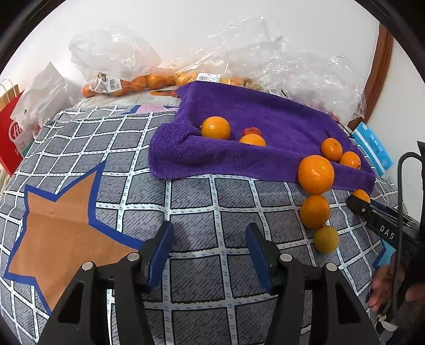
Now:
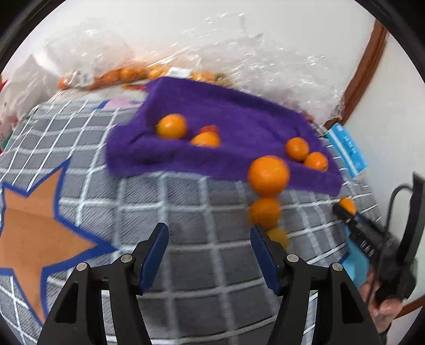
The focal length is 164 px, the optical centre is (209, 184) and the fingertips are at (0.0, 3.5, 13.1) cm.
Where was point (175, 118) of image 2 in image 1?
[218, 120]
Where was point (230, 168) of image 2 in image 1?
[279, 169]
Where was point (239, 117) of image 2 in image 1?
[274, 120]
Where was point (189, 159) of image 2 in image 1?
[238, 160]
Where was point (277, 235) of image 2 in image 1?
[327, 233]
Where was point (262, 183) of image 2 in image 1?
[311, 181]
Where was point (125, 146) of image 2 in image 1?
[172, 147]
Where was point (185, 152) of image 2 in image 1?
[235, 153]
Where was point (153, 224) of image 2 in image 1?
[206, 228]
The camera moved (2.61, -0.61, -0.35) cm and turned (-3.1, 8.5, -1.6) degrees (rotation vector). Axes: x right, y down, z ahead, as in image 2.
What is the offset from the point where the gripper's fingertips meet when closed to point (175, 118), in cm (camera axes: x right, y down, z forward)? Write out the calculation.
In image 1: (218, 120)
Lens distortion: too large to triangulate
Estimated depth ≈ 17.6 cm
Right of the camera ≈ -3.9 cm
Down from the camera ≈ -7.6 cm
From the fingertips = (right, down, depth) − fingertips = (-3.9, -7.6, 17.6) − (0.0, 3.5, 13.1) = (-3.9, -11.1, 4.5) cm
Would closing now pinch that exact spot? no
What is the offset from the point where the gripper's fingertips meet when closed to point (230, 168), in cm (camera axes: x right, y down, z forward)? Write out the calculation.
In image 1: (279, 169)
Lens distortion: too large to triangulate
Estimated depth ≈ 17.0 cm
Right of the camera = (x − centre x) × depth / focal length = (230 − 209) × 17.0 / 164 = 2.2 cm
Down from the camera = (y − centre y) × depth / focal length = (168 − 184) × 17.0 / 164 = -1.7 cm
From the fingertips = (right, down, depth) − fingertips = (2.2, -1.7, 17.0) − (0.0, 3.5, 13.1) = (2.2, -5.2, 3.9) cm
Would closing now pinch that exact spot? no
